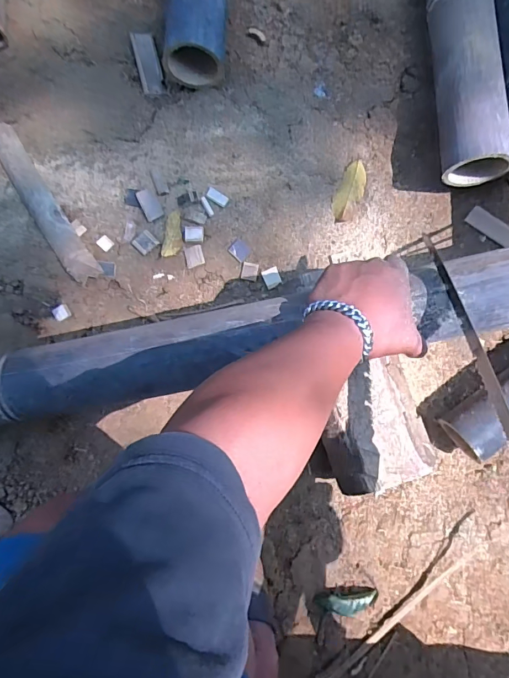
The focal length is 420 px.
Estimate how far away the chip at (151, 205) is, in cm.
65.4
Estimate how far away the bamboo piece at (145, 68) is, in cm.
68.8
